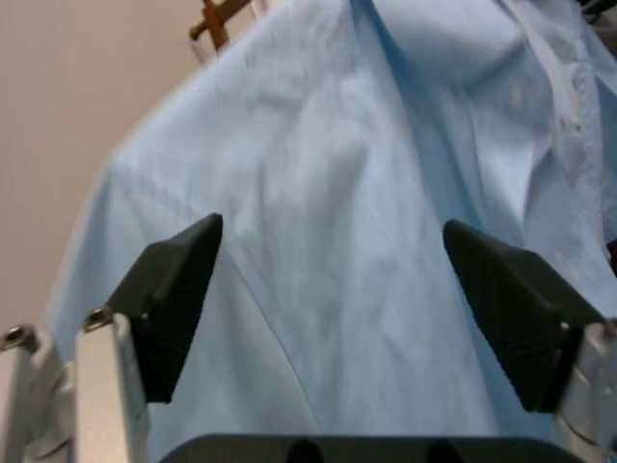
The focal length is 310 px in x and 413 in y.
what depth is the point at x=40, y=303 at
Approx. 0.431 m.
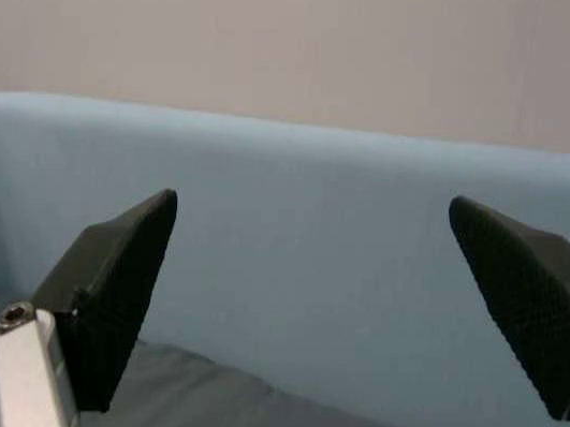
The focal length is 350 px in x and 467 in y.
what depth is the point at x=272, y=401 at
Approx. 0.624 m.
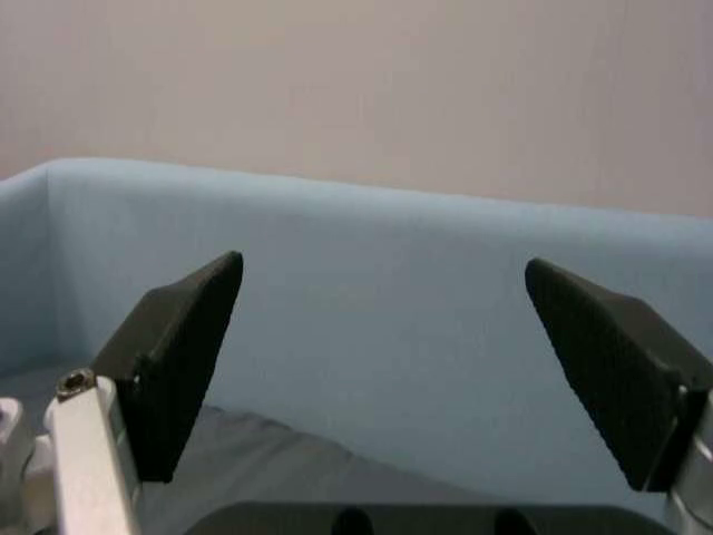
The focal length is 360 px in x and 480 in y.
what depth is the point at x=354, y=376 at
Approx. 0.696 m.
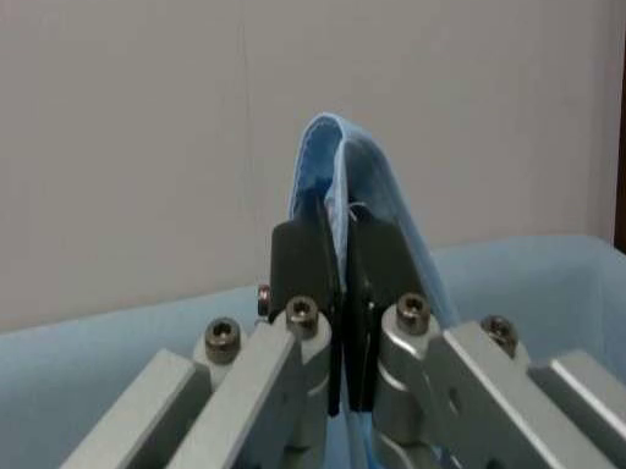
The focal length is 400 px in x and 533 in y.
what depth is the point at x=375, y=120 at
Approx. 0.636 m.
